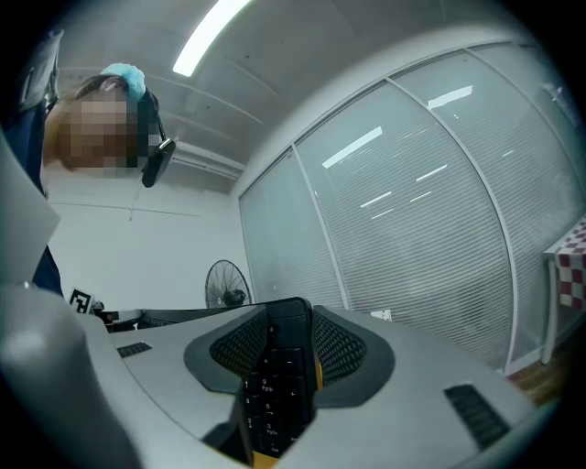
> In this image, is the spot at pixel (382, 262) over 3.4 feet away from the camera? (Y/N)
N
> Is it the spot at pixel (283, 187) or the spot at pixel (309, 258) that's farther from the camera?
the spot at pixel (283, 187)
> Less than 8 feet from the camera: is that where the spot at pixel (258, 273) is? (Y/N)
Y
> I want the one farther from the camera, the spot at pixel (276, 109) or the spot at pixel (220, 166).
the spot at pixel (220, 166)
